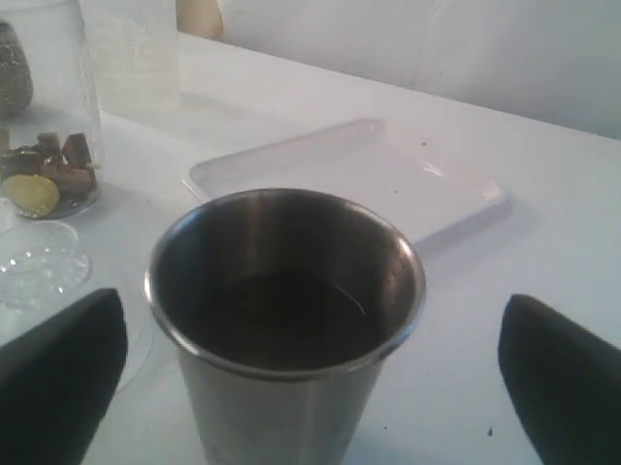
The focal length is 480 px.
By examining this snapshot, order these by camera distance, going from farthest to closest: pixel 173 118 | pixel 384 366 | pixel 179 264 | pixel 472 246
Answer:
pixel 173 118 > pixel 472 246 > pixel 384 366 > pixel 179 264

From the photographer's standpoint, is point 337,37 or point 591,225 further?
point 337,37

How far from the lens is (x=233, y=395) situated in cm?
13.4

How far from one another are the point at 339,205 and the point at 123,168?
325 mm

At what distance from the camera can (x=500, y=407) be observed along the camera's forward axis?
0.261 metres

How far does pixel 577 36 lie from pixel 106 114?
0.547 meters

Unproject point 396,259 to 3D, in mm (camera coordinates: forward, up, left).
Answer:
(172, -17, -31)

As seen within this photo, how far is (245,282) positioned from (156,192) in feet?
0.815

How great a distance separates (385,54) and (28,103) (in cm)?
47.5

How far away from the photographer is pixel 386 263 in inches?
6.93

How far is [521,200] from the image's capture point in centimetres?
44.8

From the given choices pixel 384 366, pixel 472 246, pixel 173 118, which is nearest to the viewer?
pixel 384 366

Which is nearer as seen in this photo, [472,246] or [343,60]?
[472,246]

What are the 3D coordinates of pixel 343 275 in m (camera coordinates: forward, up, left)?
(0.199, -0.027, -0.014)

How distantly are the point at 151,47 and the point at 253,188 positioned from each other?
211 millimetres

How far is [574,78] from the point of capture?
575mm

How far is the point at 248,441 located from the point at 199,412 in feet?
0.070

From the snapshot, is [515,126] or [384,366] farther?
[515,126]

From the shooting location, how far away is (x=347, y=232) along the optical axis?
0.628 ft

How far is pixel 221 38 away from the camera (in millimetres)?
773

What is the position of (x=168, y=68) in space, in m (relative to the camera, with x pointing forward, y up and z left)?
(0.547, 0.162, 0.160)

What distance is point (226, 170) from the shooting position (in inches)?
18.16

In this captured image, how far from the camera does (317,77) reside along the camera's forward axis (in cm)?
70.6
